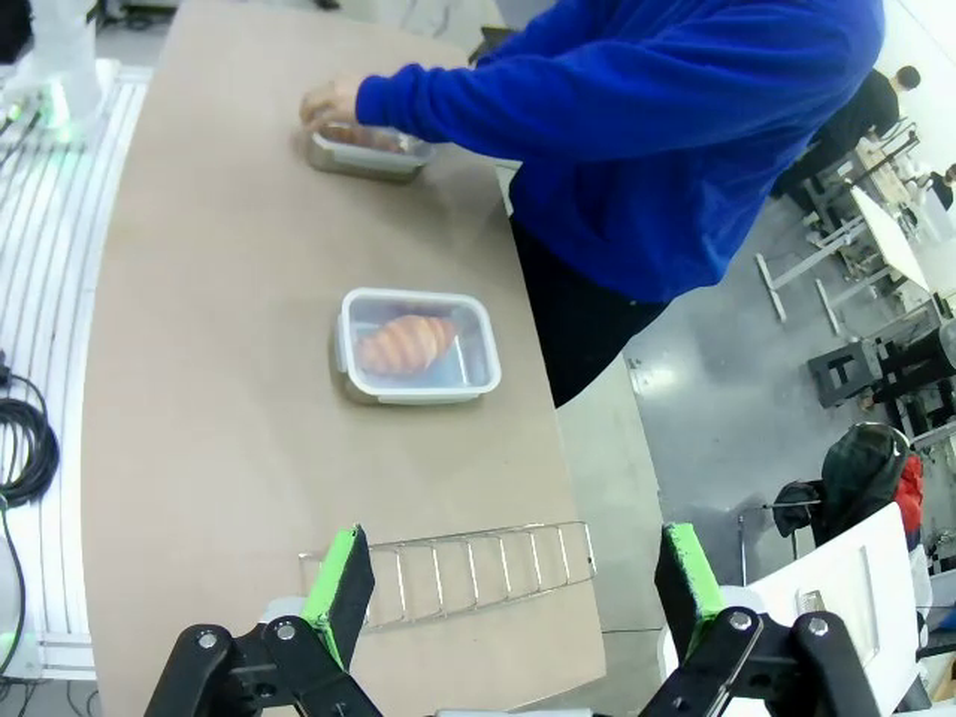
width (the container at 463,372) (m) ... 0.137
the container at 463,372 distance from lens (m) ... 0.693
